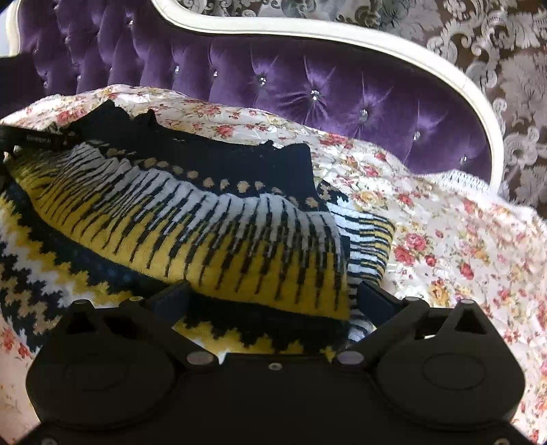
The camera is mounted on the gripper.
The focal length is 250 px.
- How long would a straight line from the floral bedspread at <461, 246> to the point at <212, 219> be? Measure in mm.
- 252 millimetres
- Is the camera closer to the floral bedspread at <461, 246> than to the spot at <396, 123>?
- yes
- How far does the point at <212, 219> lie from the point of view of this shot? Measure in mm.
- 155 millimetres
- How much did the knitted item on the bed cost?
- I can't tell its price from the photo.
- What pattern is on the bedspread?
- Small flowers on a pale background
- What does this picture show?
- A black, yellow and grey striped knitted item lies on a flowery bedspread in front of a purple padded headboard, with black gripper fingers at the bottom.
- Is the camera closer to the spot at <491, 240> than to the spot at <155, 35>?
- yes
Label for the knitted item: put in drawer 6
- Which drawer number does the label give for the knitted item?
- Drawer 6
